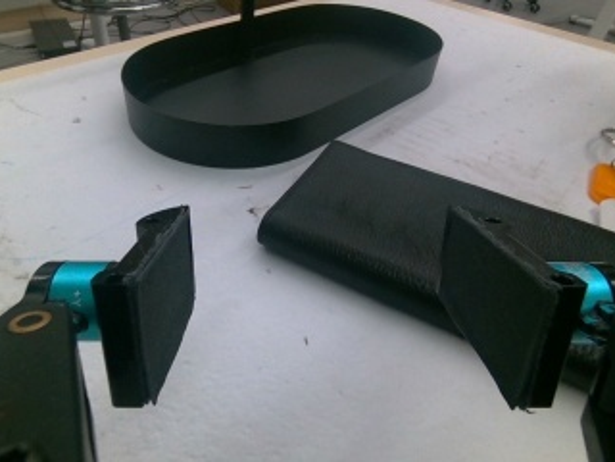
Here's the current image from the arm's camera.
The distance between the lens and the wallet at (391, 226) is 8.0 inches.
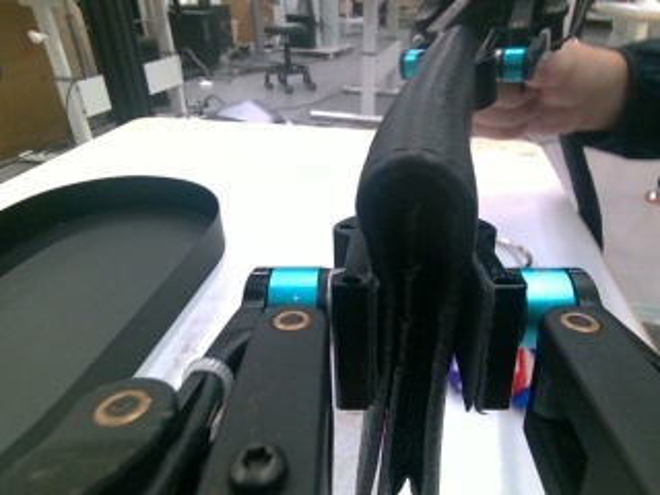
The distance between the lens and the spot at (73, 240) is 13.9 inches.
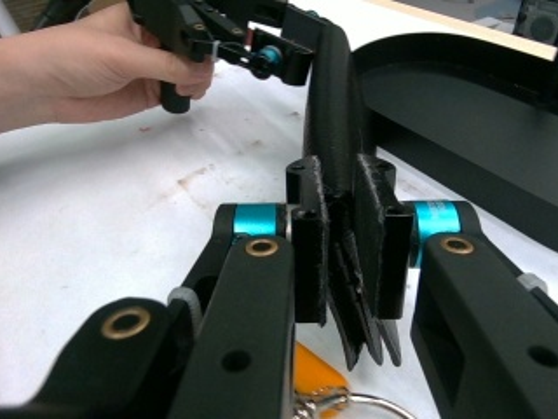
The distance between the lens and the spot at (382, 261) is 3.5 inches.
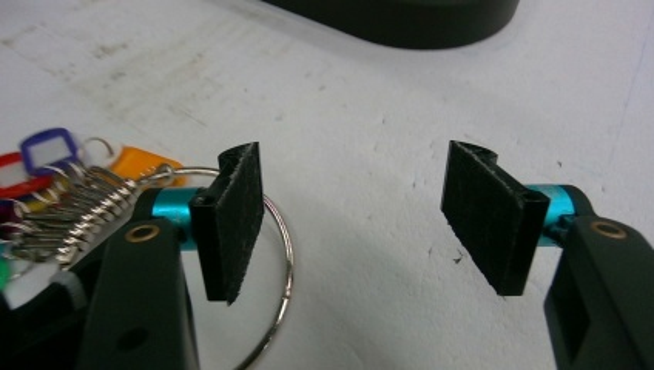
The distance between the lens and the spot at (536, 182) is 6.1 inches.
